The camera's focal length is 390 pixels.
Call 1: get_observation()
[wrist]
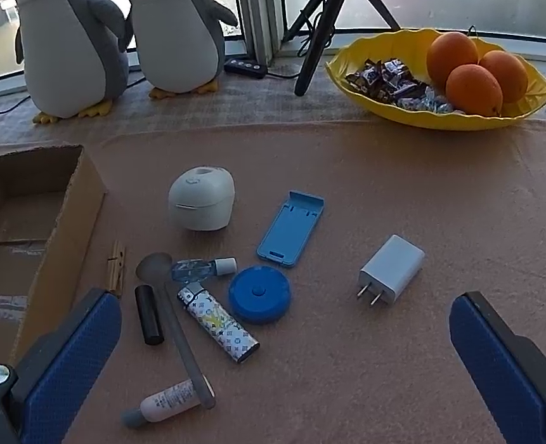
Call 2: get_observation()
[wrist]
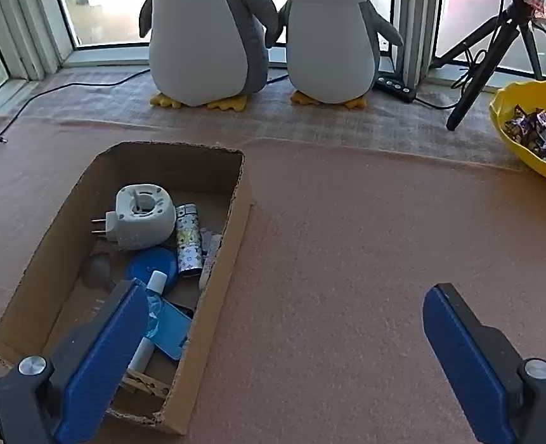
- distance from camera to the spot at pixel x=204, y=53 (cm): 47.9
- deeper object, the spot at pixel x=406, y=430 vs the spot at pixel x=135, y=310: spot at pixel x=406, y=430
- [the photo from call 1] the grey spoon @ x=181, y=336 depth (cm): 30.6
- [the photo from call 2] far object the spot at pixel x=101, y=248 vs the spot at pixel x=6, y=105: spot at pixel x=6, y=105
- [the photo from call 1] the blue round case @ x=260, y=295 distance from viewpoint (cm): 30.9
